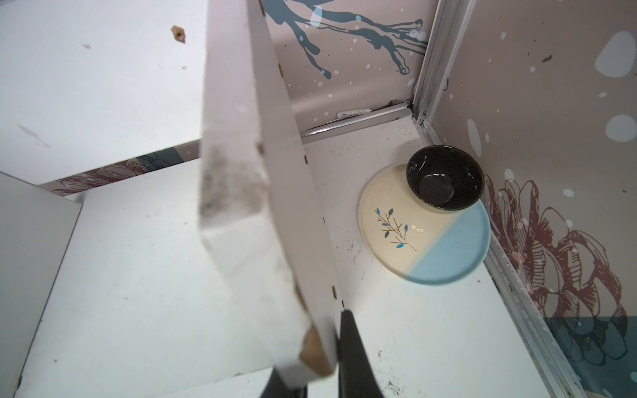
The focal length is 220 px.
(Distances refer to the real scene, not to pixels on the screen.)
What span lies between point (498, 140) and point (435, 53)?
0.630 feet

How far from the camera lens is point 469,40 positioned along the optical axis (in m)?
0.37

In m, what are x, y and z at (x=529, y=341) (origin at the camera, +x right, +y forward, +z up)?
(0.309, 0.326, -0.198)

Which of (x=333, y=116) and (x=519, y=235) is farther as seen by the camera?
(x=333, y=116)

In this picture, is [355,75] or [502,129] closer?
[502,129]

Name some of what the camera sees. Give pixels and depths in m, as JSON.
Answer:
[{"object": "black bowl", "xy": [445, 180], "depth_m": 0.393}, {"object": "plate", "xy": [445, 262], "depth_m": 0.355}]

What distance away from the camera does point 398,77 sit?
1.644 feet

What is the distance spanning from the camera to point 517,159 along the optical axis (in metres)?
0.33

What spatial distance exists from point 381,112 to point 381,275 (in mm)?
353

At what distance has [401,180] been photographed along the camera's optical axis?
0.42 metres

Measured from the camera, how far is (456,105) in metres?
0.43

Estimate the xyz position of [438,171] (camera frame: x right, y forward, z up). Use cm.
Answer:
(21.2, 39.6, 4.3)

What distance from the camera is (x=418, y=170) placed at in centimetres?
39.2

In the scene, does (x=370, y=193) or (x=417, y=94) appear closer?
(x=370, y=193)

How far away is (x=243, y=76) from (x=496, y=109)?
423 mm

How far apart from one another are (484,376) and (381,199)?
10.63 inches

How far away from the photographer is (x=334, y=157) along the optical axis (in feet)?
1.57

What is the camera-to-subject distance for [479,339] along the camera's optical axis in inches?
12.35
